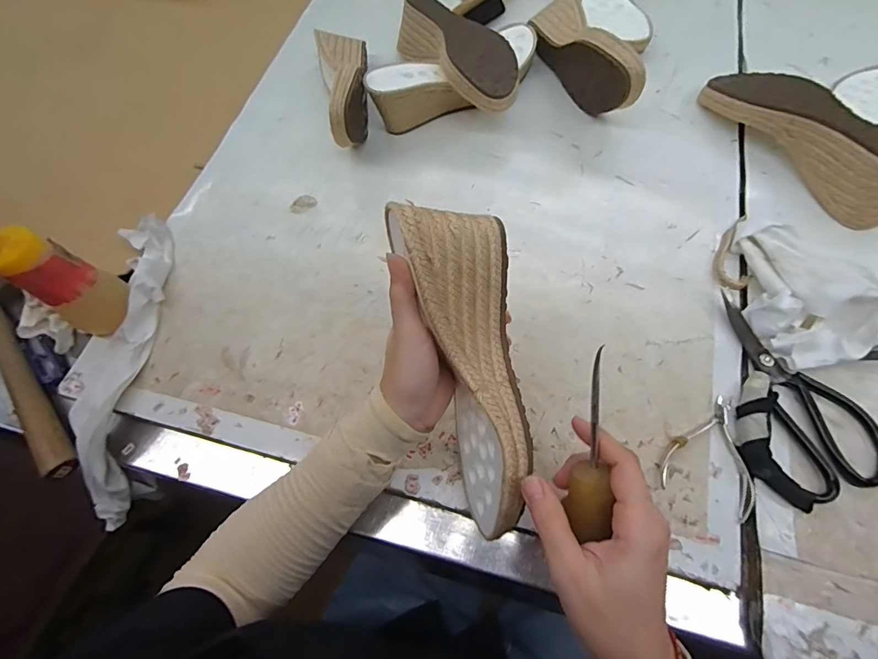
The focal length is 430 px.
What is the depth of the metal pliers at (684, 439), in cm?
37.4
